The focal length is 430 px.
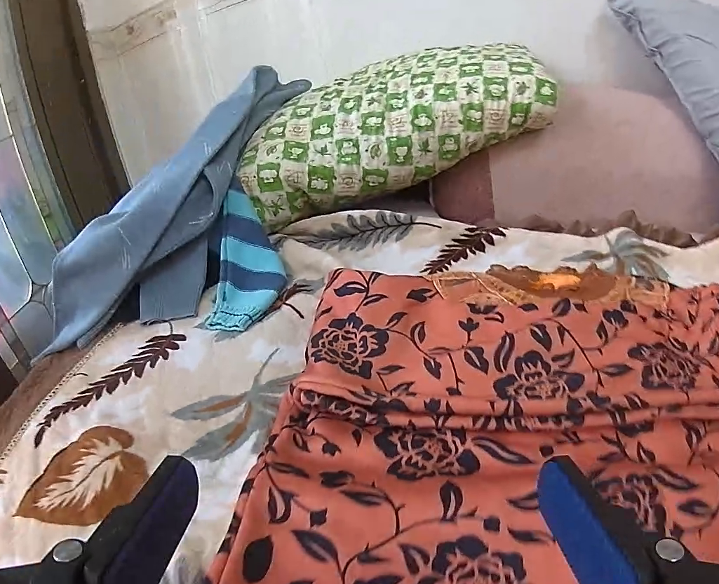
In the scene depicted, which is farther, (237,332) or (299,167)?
(299,167)

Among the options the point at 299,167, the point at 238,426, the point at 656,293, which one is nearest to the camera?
the point at 238,426

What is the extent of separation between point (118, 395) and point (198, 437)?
0.459ft

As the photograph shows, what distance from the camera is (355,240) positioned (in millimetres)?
609

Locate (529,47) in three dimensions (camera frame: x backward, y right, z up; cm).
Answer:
(-78.2, 36.3, 54.6)

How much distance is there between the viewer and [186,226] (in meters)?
0.546

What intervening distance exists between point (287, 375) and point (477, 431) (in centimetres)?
18.6

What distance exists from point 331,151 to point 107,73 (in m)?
0.854

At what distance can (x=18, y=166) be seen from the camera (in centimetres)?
73.3

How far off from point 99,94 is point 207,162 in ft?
2.365

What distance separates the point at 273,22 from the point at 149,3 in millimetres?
387

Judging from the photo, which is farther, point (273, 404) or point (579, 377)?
point (273, 404)

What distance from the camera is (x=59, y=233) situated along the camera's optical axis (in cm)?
86.7

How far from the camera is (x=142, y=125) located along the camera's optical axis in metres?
1.071

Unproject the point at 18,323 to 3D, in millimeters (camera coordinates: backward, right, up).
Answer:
(-742, -764, -45)

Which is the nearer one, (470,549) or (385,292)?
(470,549)

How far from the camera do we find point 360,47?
0.871 meters

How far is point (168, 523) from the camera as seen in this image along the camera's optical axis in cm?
8.0

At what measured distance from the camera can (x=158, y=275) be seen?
550 millimetres

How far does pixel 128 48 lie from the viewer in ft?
3.095

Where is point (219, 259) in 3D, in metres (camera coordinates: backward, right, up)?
(-0.582, -0.196, 0.049)

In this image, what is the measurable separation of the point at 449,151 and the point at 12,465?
0.691m

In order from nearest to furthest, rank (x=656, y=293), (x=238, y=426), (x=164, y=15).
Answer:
(x=238, y=426) → (x=656, y=293) → (x=164, y=15)
